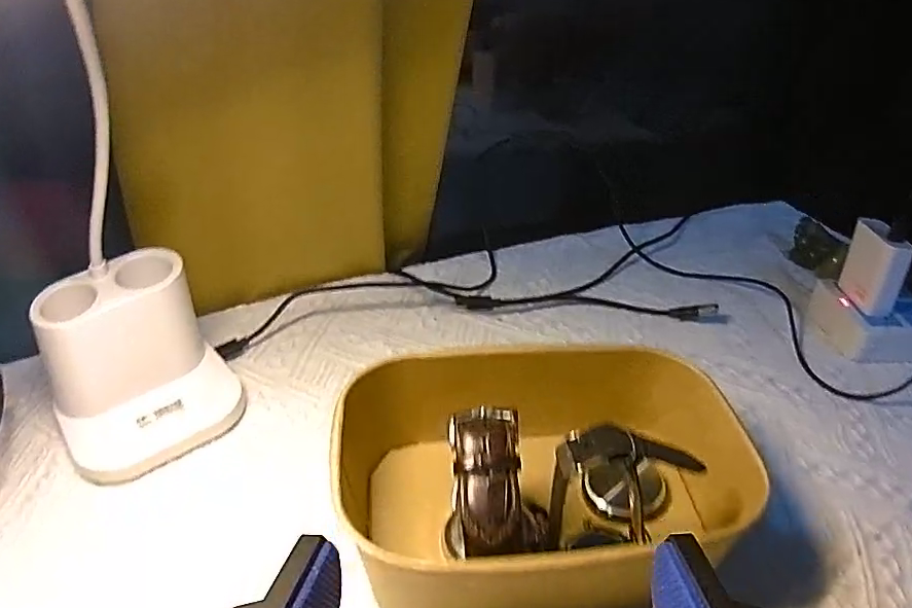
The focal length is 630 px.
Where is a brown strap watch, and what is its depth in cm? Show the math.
Location: (488, 476)
Edge pixels: (486, 406), (498, 556)
Apparent span = √((498 − 486)² + (556 − 406)²) = 150 px
Real span ≈ 5.3 cm
Depth = focal length × real span ÷ apparent span = 630 × 5.3 ÷ 150 = 22.3 cm
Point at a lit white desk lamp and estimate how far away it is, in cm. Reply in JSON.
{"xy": [133, 374], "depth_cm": 29.5}
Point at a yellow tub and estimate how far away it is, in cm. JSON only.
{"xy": [556, 578], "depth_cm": 20.4}
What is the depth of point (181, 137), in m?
0.313
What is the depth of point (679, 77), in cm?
53.9
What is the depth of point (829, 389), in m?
0.365
